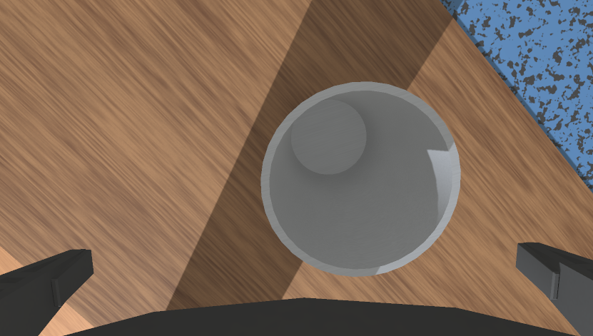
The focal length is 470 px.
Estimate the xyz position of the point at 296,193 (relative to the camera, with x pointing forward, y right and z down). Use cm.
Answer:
(21.9, 0.0, 1.2)

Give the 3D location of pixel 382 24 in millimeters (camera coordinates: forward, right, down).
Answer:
(262, 49, -81)

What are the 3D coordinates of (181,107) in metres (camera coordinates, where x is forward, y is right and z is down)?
(0.268, -0.066, -0.034)

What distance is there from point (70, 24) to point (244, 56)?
0.314 feet

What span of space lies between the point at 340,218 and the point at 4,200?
0.201 meters

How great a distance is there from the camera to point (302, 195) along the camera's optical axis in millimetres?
224

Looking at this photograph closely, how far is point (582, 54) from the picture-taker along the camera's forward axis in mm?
272

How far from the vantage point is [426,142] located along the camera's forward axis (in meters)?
0.182

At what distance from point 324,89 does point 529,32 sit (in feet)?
0.402

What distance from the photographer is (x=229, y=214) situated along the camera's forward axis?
0.927 feet

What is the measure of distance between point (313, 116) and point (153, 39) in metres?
0.098

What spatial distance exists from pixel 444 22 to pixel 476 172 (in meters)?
0.090

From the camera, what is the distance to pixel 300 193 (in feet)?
0.735

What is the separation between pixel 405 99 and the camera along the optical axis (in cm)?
16.0

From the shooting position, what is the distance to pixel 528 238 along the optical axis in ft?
0.963

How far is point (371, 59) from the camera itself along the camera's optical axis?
266mm

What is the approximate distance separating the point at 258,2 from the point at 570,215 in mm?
229

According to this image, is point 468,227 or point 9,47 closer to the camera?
point 9,47

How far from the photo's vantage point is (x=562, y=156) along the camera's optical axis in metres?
0.283
